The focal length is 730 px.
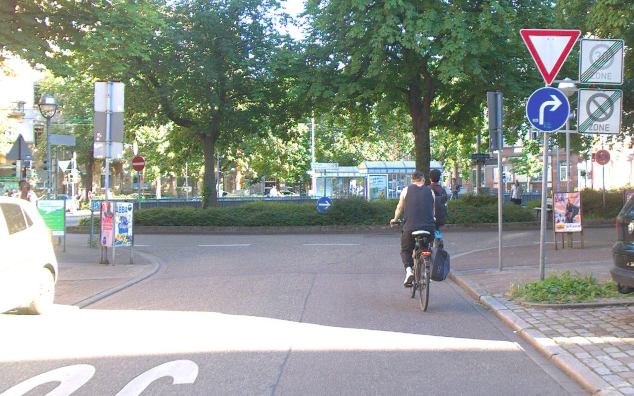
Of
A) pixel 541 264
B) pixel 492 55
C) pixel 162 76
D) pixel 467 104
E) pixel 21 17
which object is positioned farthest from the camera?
pixel 467 104

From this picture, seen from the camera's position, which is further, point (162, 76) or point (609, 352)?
point (162, 76)

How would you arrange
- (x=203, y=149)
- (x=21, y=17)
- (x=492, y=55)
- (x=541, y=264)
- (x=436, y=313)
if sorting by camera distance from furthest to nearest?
(x=203, y=149)
(x=492, y=55)
(x=21, y=17)
(x=541, y=264)
(x=436, y=313)

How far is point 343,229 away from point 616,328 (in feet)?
62.4

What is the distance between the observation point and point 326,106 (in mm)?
31162

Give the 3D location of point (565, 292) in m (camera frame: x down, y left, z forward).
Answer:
(1.18, -3.25, 9.44)

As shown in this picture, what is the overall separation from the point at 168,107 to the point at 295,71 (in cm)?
670

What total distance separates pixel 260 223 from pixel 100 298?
16235 mm

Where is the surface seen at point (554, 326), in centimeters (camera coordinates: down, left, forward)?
(130, -251, 765)

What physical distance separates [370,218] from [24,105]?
49760mm

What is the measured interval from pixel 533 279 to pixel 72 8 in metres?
15.3

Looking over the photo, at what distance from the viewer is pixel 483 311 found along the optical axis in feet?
30.1

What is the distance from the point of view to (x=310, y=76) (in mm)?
25518

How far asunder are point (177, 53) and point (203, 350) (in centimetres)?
2195

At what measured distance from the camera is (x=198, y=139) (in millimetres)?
31955

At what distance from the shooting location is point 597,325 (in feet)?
24.7

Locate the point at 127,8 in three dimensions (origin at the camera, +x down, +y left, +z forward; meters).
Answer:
(-4.70, 4.91, 19.38)

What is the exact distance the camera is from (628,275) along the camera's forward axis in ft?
24.6

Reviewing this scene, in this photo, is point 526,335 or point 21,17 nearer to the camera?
point 526,335

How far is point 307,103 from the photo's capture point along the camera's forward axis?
30.1 metres

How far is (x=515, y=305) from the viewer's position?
9.30m

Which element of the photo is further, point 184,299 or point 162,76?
point 162,76

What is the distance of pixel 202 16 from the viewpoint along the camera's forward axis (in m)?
26.4
